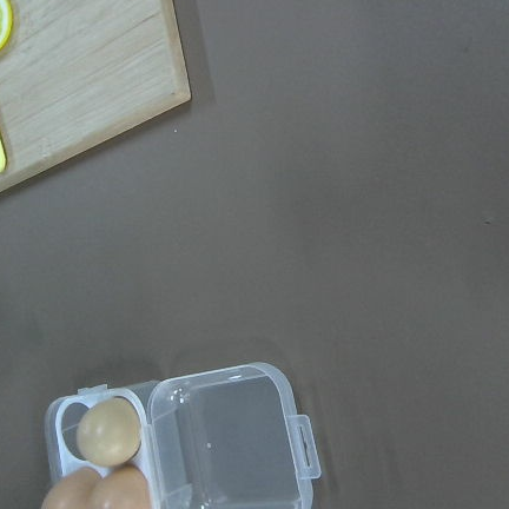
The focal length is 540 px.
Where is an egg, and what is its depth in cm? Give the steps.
Position in the image: (108, 433)
Edge pixels: (108, 400), (108, 465)
Apparent span = 465 - 400 = 65 px
True span: about 4.1 cm
Distance = focal length * true span / apparent span = 540 * 4.1 / 65 = 34.1 cm
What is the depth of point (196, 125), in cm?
39.2
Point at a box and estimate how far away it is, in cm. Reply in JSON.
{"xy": [226, 441], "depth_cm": 36.8}
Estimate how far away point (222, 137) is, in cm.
38.0
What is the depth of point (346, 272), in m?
0.331
